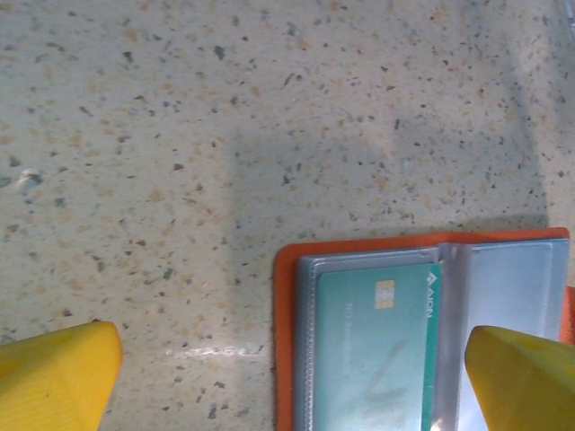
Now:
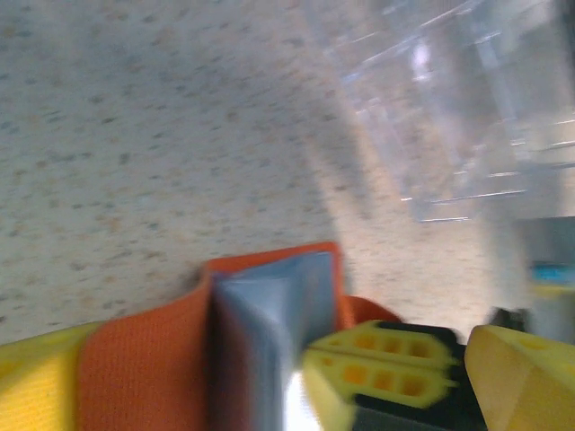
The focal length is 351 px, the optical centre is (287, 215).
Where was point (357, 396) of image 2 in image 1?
moved
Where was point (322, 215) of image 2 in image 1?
[542, 198]
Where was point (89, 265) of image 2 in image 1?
[363, 217]
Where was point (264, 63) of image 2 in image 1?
[512, 42]
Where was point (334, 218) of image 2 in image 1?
[552, 204]
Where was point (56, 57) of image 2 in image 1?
[361, 30]
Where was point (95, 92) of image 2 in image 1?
[384, 63]
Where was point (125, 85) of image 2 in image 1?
[405, 58]
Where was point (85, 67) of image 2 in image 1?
[379, 40]
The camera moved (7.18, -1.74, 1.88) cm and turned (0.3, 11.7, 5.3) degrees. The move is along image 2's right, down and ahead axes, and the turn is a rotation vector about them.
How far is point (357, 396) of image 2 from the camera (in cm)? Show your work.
In image 1: it moved, so can't triangulate
Depth by eye ≈ 13.5 cm
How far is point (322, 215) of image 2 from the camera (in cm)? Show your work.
In image 1: (542, 198)
Lens distortion: small
Corrected for the turn = (542, 198) rotated by (-0.3, -11.7, -5.3) degrees = (443, 184)
Parallax in x = 443 - 322 = 121 px
Pixels from centre = 443 - 287 = 156 px
Depth = (focal length · move right - pixels from centre · move ahead) / parallax = (351 · 7.18 - 156 · 1.88) / 121 = (2520.18 - 293.28) / 121 = 2226.9 / 121 = 18.4 cm
